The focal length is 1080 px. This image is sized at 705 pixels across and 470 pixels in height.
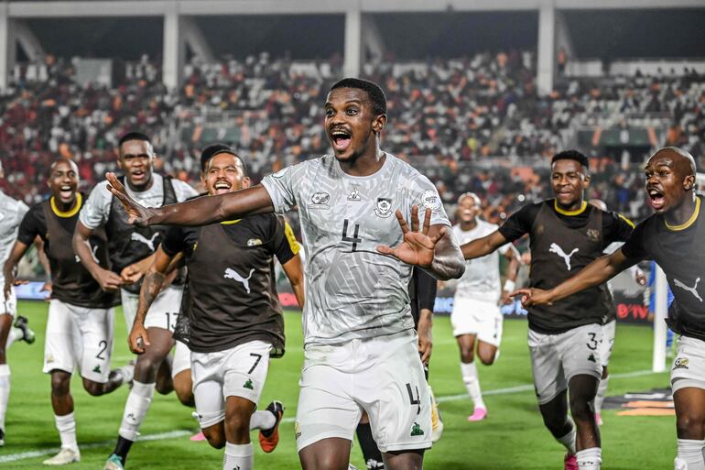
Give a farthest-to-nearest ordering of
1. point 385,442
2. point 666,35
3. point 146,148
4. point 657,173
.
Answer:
point 666,35
point 146,148
point 657,173
point 385,442

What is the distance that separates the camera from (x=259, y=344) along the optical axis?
301 inches

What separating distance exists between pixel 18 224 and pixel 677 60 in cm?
3486

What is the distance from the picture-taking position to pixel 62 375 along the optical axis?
31.9ft

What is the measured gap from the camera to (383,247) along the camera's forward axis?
4.93 meters

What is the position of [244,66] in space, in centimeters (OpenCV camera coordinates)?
(-467, -725, 4659)

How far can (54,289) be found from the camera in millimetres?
10219

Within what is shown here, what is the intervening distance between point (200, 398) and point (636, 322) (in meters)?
19.7

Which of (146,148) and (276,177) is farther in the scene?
(146,148)

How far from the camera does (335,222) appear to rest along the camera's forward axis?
17.9 ft

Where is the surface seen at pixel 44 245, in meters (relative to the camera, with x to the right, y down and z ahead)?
(-2.98, 0.10, 10.47)

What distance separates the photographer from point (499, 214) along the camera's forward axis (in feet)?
104

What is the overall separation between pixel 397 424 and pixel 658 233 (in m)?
2.77

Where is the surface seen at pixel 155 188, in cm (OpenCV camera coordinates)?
(-178, -42, 978)

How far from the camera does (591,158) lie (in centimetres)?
3709

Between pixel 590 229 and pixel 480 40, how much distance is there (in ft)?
127

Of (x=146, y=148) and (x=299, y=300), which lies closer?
(x=299, y=300)

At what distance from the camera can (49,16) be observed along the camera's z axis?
156 feet

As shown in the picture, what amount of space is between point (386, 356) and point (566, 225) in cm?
381

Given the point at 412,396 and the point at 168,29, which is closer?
the point at 412,396

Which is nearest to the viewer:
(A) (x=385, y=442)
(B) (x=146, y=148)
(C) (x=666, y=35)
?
(A) (x=385, y=442)

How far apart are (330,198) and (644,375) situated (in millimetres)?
12709

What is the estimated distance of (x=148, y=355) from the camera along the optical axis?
9.31 metres
